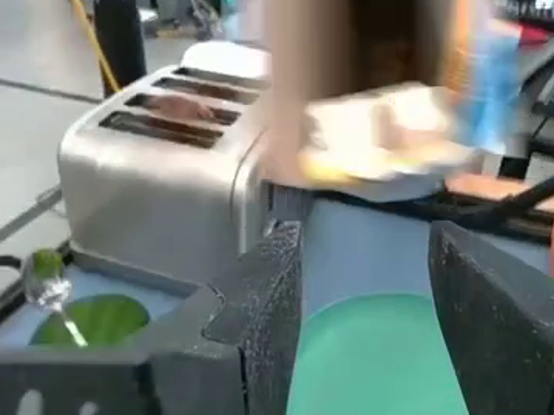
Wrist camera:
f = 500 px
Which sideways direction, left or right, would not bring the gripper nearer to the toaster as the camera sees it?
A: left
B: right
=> B
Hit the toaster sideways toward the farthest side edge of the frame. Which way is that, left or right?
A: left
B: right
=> B
